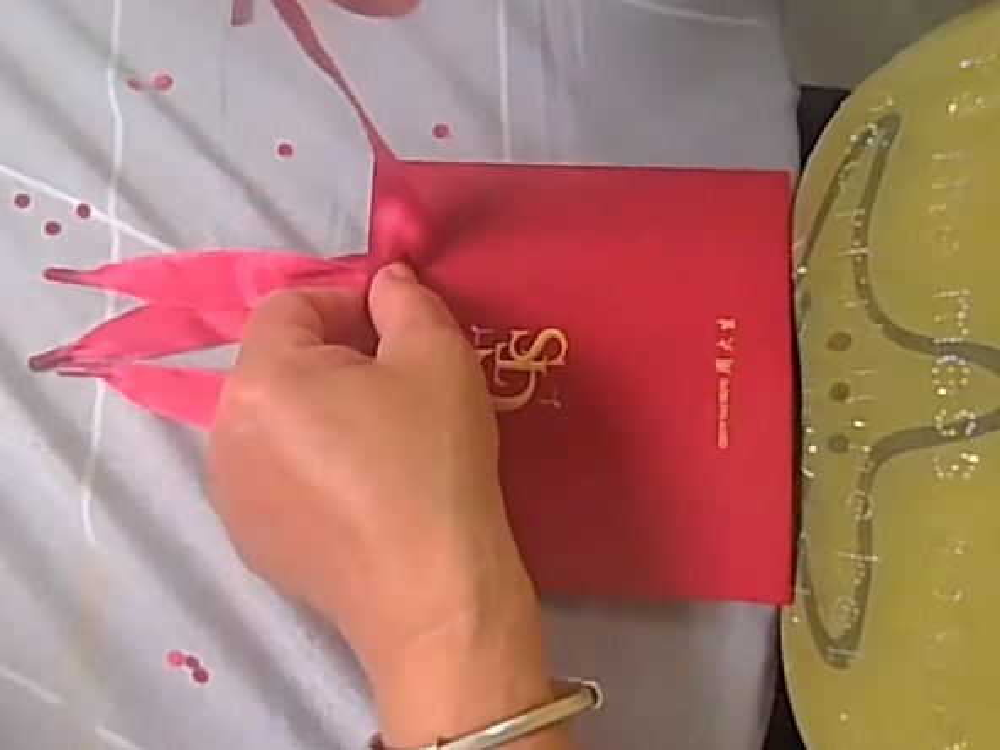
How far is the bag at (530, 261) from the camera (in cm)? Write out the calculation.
Edge pixels: (29, 360), (793, 400)
Actual span ~ 24.8 cm
Span in the image = sqrt((793 - 29)**2 + (400 - 360)**2) = 765 px
Focal length ~ 960 px
Distance = focal length * actual span / span in the image = 960 * 24.8 / 765 = 31.1 cm
